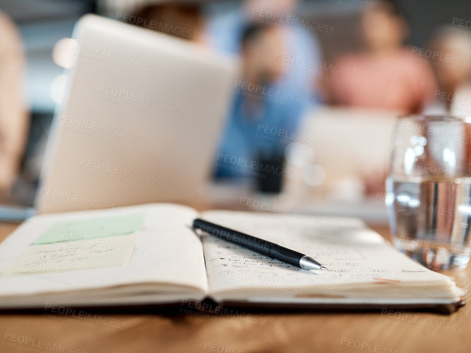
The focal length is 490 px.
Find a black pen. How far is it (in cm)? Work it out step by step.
Position in the image: (258, 245)
Endpoints: (192, 222), (325, 269)
Size in the image = √((325 − 192)² + (269 − 222)²) = 141 px
Real size ≈ 8.2 cm
Distance = focal length × real size / size in the image = 490 × 8.2 / 141 = 28.5 cm
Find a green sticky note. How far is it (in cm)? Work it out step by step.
Position in the image: (92, 228)
Endpoints: (35, 239), (144, 219)
Size in the image = √((144 − 35)² + (239 − 219)²) = 111 px
Real size ≈ 7.3 cm
Distance = focal length × real size / size in the image = 490 × 7.3 / 111 = 32.2 cm
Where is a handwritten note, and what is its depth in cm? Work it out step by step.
Position in the image: (73, 256)
Endpoints: (1, 270), (134, 244)
Size in the image = √((134 − 1)² + (270 − 244)²) = 136 px
Real size ≈ 7.4 cm
Distance = focal length × real size / size in the image = 490 × 7.4 / 136 = 26.7 cm
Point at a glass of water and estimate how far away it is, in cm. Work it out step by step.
Position in the image: (435, 189)
Endpoints: (434, 116), (435, 269)
Size in the image = √((435 − 434)² + (269 − 116)²) = 153 px
Real size ≈ 10.0 cm
Distance = focal length × real size / size in the image = 490 × 10.0 / 153 = 32.0 cm
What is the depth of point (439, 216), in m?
0.31
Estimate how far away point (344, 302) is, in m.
0.24
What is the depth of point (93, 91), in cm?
42.5
